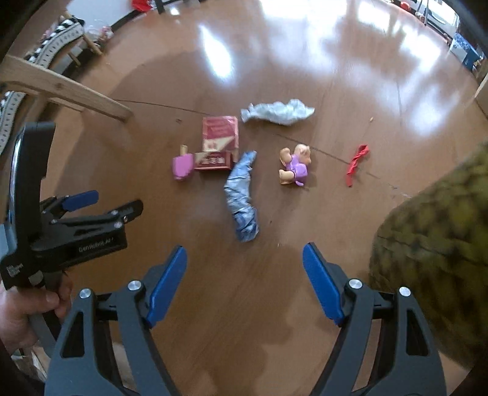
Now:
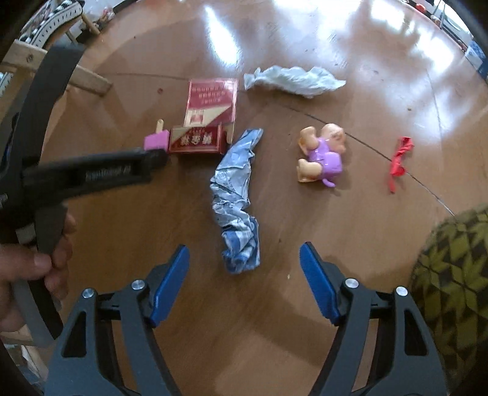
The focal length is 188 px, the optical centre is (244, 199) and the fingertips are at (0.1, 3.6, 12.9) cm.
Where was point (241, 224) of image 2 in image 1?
[245, 210]
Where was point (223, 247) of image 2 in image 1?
[235, 225]
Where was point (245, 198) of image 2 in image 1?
[247, 195]
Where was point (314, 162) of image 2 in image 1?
[289, 171]
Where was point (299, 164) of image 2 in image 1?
[279, 173]
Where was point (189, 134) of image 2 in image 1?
[208, 157]
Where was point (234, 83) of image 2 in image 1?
[235, 119]
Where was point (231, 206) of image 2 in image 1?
[239, 200]
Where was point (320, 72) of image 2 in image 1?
[295, 104]
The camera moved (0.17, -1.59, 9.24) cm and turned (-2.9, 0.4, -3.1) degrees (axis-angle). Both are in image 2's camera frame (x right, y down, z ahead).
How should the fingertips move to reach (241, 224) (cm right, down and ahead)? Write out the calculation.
Same point in image 1: (245, 210)
Lens distortion: small
Corrected for the turn = (245, 210) rotated by (2.9, -0.4, 3.1) degrees = (243, 200)
Shift in y = 200 − 224 = -24 px
Pixels from centre = 200 − 199 = 1 px
Depth = (focal length × move down − pixels from centre × move ahead) / shift = (188 × (-1.59) − 1 × 9.24) / (-24) = (-298.92 − 9.24) / (-24) = -308.16 / (-24) = 12.8 cm
Right of the camera = (x − centre x) × depth / focal length = (241 − 244) × 12.8 / 188 = -0.2 cm
Down from the camera = (y − centre y) × depth / focal length = (224 − 199) × 12.8 / 188 = 1.7 cm
Offset = (right, down, depth) − fingertips = (-0.2, 1.7, 12.8) − (0.1, 3.6, 12.9) = (-0.3, -1.9, -0.1) cm
Between the fingers? no
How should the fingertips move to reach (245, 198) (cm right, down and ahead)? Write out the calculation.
Same point in image 1: (247, 195)
Lens distortion: small
Corrected for the turn = (247, 195) rotated by (2.9, -0.4, 3.1) degrees = (246, 186)
Shift in y = 186 − 198 = -12 px
Pixels from centre = 186 − 199 = -13 px
Depth = (focal length × move down − pixels from centre × move ahead) / shift = (188 × (-1.59) − (-13) × 9.24) / (-12) = (-298.92 − (-120.12)) / (-12) = -178.8 / (-12) = 14.9 cm
Right of the camera = (x − centre x) × depth / focal length = (245 − 244) × 14.9 / 188 = 0.1 cm
Down from the camera = (y − centre y) × depth / focal length = (198 − 199) × 14.9 / 188 = -0.1 cm
Offset = (right, down, depth) − fingertips = (0.1, -0.1, 14.9) − (0.1, 3.6, 12.9) = (0.0, -3.7, 2.0) cm
Between the fingers? no
